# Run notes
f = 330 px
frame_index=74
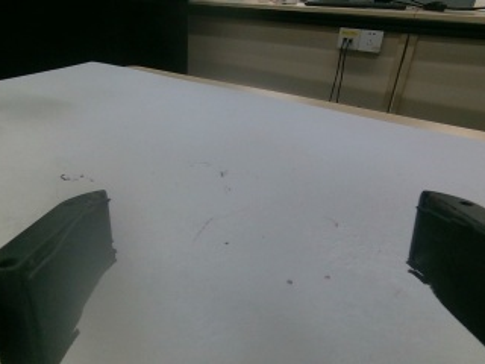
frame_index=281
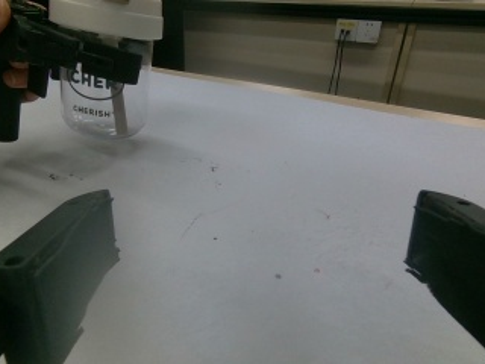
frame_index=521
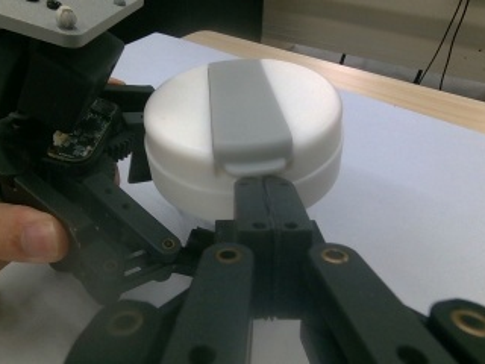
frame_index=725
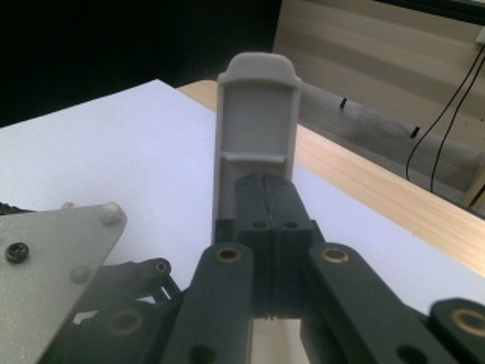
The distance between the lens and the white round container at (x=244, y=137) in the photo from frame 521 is 9 cm.
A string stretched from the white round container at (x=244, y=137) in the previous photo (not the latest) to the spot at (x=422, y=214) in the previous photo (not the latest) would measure 19 cm.
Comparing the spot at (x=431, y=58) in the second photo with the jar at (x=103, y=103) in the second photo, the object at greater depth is the spot at (x=431, y=58) in the second photo.
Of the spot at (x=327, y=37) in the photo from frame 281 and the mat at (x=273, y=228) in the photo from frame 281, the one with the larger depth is the spot at (x=327, y=37) in the photo from frame 281.
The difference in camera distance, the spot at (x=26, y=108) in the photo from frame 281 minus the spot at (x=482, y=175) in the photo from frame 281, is 13 cm.
